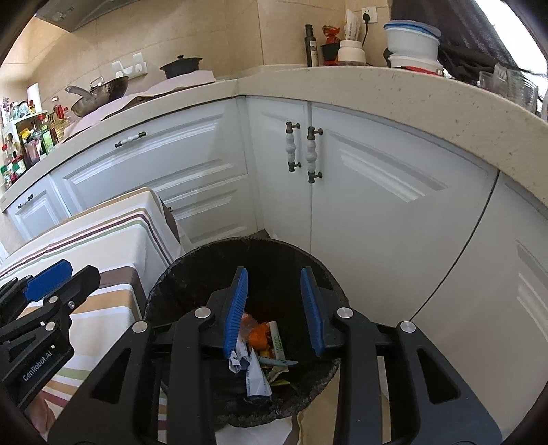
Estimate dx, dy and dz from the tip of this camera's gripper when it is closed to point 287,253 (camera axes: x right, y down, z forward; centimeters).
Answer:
(1.8, 1.4, 19.2)

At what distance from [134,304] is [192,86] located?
0.683 m

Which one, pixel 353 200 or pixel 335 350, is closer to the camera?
pixel 335 350

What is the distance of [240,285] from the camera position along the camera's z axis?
0.325ft

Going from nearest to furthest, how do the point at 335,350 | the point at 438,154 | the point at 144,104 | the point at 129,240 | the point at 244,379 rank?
the point at 335,350 < the point at 438,154 < the point at 129,240 < the point at 244,379 < the point at 144,104

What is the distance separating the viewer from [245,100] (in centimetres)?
64.9

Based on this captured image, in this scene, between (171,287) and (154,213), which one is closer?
(171,287)

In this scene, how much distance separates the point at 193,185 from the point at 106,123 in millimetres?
416

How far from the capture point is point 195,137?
0.659m

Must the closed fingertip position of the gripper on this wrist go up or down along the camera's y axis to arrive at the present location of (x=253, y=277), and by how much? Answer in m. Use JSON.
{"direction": "down", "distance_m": 0.063}

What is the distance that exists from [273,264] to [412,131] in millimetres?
281

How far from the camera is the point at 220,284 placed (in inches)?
14.16

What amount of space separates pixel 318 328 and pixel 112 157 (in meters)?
0.793

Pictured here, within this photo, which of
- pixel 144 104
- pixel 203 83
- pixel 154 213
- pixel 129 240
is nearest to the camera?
pixel 129 240

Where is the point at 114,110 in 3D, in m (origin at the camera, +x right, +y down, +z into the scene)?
(-0.553, -0.380, 0.494)

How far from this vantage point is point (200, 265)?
0.329 meters

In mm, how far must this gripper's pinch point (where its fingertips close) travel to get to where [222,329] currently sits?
61

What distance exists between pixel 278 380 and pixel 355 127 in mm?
432

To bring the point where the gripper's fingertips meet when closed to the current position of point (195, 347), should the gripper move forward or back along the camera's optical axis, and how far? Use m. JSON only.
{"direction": "back", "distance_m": 0.071}

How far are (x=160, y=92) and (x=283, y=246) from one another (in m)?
0.658

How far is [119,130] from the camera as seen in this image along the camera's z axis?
1.649 feet

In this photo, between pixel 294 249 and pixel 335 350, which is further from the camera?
pixel 294 249

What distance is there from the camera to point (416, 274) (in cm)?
25.7

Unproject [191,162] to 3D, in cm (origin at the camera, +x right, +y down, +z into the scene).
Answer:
(-30.2, -21.1, 70.5)

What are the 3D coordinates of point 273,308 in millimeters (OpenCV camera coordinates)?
(-3, 161, 364)

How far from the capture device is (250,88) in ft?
1.745

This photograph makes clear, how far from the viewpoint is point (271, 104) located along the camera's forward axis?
493mm
